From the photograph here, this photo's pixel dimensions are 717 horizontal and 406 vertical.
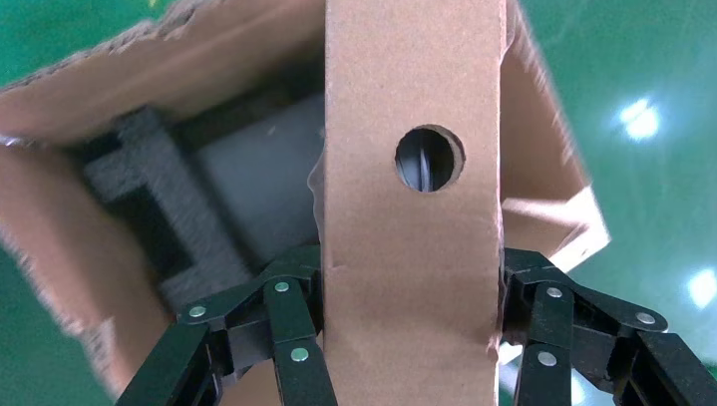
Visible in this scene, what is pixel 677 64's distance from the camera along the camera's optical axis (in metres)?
0.62

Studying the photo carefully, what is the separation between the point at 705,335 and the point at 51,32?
101.0cm

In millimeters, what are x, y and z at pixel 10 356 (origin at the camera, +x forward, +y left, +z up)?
(497, 388, -172)

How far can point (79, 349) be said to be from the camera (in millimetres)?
507

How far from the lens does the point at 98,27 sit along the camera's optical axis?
493 millimetres

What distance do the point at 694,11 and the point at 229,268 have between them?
739 mm

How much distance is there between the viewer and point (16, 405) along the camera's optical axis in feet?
1.65

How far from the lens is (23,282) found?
1.621ft

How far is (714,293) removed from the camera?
67.6cm

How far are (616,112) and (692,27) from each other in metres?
0.18

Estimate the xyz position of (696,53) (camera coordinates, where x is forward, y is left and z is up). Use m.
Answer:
(0.626, -0.504, 0.223)

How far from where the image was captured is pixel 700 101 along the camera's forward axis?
643mm

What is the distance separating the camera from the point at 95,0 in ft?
1.61

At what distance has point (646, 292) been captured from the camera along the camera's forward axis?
0.66 m

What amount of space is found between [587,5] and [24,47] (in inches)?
26.89

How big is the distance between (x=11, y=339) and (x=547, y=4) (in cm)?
76.7

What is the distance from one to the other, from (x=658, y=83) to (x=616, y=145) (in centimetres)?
11.6

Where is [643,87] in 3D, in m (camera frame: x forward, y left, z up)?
(0.619, -0.419, 0.170)
